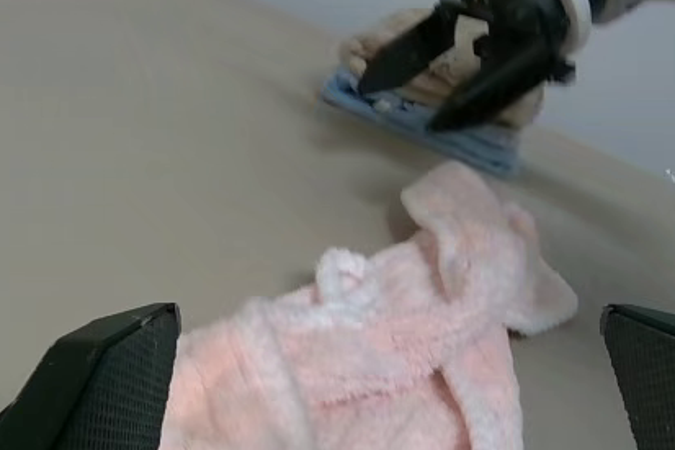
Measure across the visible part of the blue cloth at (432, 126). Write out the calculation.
Real size ≈ 16.3 cm
Opposite edges: (324, 86), (519, 158)
Apparent size = √((519 − 324)² + (158 − 86)²) = 208 px
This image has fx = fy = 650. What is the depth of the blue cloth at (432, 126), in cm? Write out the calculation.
Depth = focal length × real size ÷ apparent size = 650 × 16.3 ÷ 208 = 50.9 cm
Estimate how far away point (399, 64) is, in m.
0.42
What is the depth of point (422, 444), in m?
0.21
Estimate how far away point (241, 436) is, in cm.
16.8
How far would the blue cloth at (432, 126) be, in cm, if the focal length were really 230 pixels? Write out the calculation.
Depth = focal length × real size ÷ apparent size = 230 × 16.3 ÷ 208 = 18.0 cm
